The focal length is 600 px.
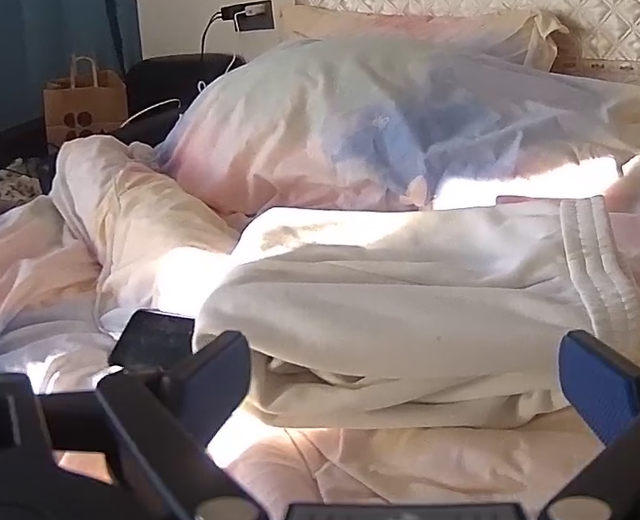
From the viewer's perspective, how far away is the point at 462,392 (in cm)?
41.3

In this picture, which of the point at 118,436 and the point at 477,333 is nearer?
the point at 118,436

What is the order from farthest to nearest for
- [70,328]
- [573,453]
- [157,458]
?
[70,328]
[573,453]
[157,458]

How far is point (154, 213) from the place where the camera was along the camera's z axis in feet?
2.304

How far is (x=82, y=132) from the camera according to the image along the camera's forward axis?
1766mm

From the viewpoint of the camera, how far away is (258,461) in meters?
0.410

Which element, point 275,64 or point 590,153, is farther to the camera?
point 275,64

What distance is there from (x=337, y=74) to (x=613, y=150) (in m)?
0.385

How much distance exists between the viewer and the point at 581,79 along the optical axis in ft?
2.697

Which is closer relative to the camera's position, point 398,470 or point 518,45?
point 398,470

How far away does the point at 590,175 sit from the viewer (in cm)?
67.9

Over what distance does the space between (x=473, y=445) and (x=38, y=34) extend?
1989mm

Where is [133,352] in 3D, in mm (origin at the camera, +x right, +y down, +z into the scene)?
(-195, 98, 602)

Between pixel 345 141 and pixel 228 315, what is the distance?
0.413 meters

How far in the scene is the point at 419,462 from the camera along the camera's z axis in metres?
0.399

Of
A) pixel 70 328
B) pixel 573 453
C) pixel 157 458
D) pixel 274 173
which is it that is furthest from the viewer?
pixel 274 173

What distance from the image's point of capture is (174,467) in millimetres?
72

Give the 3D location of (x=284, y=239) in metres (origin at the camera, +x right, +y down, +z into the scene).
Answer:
(-0.032, -0.019, 0.550)

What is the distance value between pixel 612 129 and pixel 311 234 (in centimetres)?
45.9

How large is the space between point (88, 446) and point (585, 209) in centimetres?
45.2

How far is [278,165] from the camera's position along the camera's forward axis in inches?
32.51

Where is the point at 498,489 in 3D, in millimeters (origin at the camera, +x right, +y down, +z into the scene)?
(113, 154, 367)

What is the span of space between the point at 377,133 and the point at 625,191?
322 millimetres
